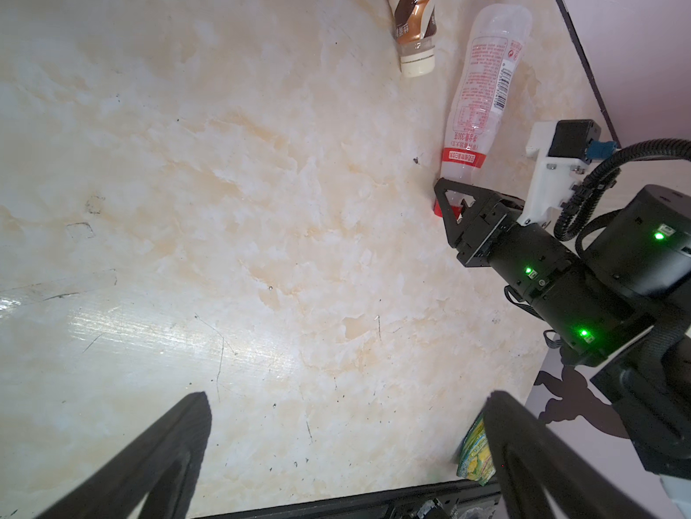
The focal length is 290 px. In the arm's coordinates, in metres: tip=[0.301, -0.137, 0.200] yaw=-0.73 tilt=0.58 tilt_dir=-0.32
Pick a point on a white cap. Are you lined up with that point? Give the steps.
White cap: pixel (417, 65)
Going straight down, the gripper lands at: (227, 258)
Error right in the image ~ 0.179 m
Error up in the image ~ 0.158 m
Image right, in the arm's axes = (cos(yaw), sin(yaw)) = (cos(-0.73), sin(-0.73)) = (0.745, -0.667)
Image up, in the arm's axes = (-sin(yaw), cos(yaw)) = (0.667, 0.745)
Move = error right * image right + error up * image up = 0.179 * (0.745, -0.667) + 0.158 * (0.667, 0.745) = (0.239, -0.002) m
Target = tip + move = (0.301, -0.137) + (0.239, -0.002) = (0.540, -0.139) m
Length of the move = sqrt(0.239**2 + (-0.002)**2) = 0.239 m
Lined up (within 0.02 m)? 0.239 >= 0.02, so no
